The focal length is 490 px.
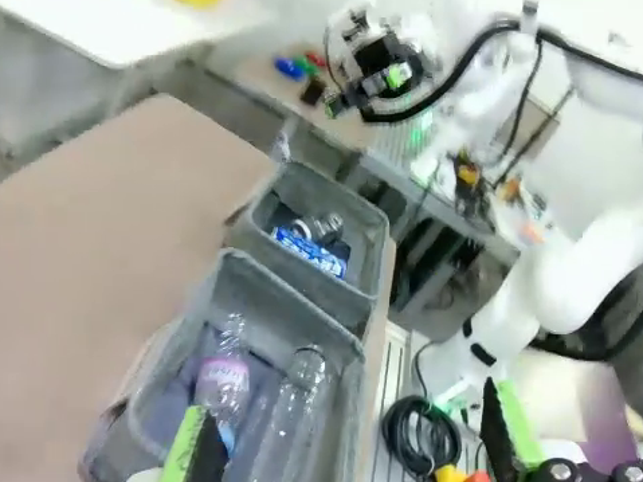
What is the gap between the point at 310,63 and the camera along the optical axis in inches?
92.81

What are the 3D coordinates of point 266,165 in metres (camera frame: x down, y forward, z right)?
(-0.154, 0.979, -0.112)

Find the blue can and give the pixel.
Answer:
(309,251)

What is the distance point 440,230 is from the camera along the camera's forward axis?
236.7cm

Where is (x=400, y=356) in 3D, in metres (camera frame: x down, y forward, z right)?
(0.239, 0.981, 0.165)

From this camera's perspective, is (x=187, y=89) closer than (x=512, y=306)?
No

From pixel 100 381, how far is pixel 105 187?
32.5cm

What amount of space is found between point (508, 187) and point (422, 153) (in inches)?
21.63

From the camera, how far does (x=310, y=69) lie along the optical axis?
226.6cm

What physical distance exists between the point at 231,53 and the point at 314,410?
3304 millimetres

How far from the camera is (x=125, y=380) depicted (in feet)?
1.501

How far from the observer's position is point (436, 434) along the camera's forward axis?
836 mm

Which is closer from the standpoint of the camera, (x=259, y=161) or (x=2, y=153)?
(x=259, y=161)

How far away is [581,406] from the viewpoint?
38.98 inches

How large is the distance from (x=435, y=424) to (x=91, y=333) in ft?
2.104

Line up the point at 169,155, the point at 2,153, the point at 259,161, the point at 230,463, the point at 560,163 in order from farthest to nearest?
the point at 560,163, the point at 2,153, the point at 259,161, the point at 169,155, the point at 230,463

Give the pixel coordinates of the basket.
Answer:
(359, 300)

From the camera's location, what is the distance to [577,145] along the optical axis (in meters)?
2.868

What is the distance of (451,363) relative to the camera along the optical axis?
885 millimetres
